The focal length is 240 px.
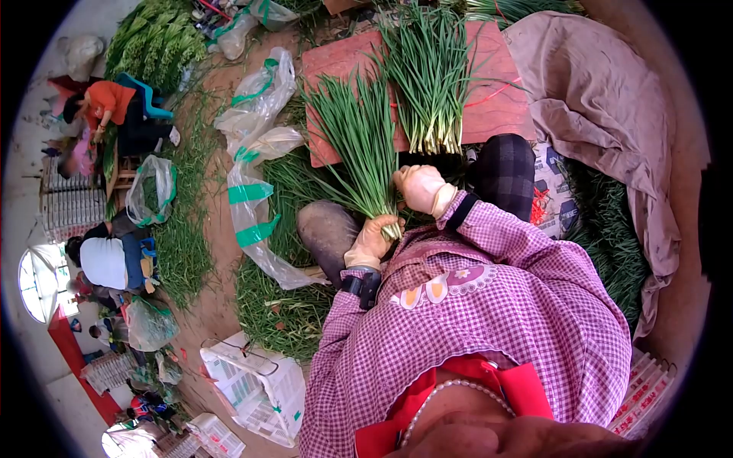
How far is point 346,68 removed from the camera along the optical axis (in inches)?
21.25

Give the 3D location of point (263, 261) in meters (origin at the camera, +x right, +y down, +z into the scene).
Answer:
(-0.294, 0.117, 0.681)

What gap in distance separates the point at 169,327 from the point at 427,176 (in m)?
2.403

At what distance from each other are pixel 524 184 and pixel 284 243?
0.809 meters

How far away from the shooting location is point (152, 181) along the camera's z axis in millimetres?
1263

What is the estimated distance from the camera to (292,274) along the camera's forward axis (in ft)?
2.323

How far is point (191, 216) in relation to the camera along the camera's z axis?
1.271 meters

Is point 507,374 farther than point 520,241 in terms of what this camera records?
No

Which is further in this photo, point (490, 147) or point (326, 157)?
point (326, 157)

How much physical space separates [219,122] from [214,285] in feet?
3.255

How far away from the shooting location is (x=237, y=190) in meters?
0.654

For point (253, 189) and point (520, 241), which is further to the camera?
point (253, 189)

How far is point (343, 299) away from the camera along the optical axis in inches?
17.47

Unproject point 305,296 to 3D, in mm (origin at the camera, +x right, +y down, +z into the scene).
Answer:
(-195, 264, 809)

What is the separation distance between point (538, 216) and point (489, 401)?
2.793 feet

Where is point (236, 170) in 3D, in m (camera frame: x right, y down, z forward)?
(-0.380, -0.166, 0.650)

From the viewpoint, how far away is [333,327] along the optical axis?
41.9 cm

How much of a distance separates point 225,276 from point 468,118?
141.8 cm

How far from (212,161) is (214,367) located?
1221 millimetres

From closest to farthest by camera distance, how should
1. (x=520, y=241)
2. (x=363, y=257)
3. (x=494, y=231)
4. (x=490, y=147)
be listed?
(x=520, y=241)
(x=494, y=231)
(x=490, y=147)
(x=363, y=257)

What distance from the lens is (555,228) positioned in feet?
2.368

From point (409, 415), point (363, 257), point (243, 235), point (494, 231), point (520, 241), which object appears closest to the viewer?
point (409, 415)

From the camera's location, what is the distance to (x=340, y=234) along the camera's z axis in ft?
1.662
